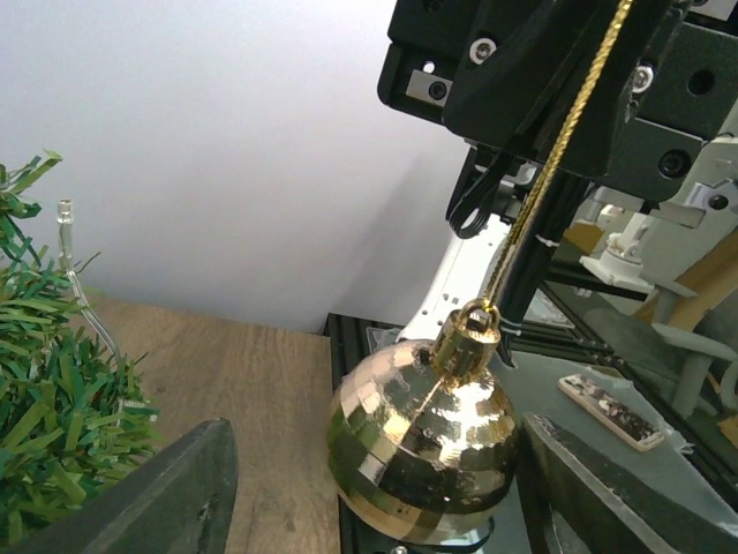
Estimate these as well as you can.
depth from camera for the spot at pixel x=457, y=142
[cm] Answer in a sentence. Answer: From where the picture was taken, the spot at pixel x=457, y=142 is about 64.4 cm away.
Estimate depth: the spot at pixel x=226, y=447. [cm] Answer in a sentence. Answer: From where the picture was taken, the spot at pixel x=226, y=447 is about 9.6 cm away.
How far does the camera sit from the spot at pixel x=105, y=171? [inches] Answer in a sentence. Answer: The estimated depth of the spot at pixel x=105, y=171 from the camera is 23.6 in.
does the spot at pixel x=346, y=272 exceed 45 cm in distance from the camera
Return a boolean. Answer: true
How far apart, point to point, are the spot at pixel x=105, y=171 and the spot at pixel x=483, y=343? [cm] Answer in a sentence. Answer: The Euclidean distance from the spot at pixel x=105, y=171 to the spot at pixel x=483, y=343 measures 65.7 cm.
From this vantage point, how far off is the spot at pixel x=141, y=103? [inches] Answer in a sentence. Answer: In camera coordinates, the spot at pixel x=141, y=103 has a depth of 22.4 in.
